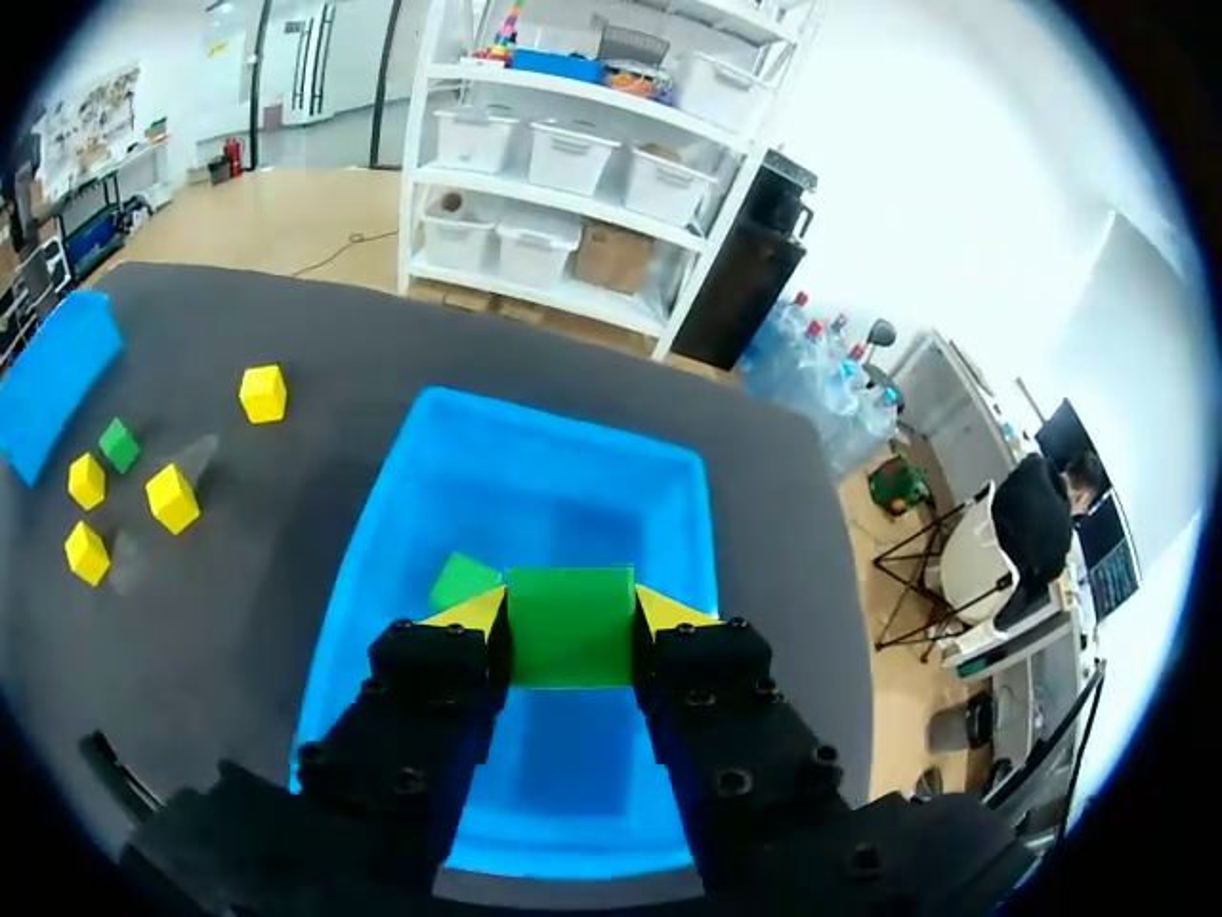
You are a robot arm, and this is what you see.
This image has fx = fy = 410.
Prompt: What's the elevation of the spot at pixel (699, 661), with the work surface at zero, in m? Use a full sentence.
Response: Measured up from the work surface, the spot at pixel (699, 661) is at 0.158m.

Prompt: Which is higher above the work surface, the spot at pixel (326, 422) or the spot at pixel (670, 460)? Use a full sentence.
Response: The one that's higher is the spot at pixel (670, 460).

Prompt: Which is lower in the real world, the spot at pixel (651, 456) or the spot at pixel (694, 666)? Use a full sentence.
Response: The one that's lower is the spot at pixel (651, 456).

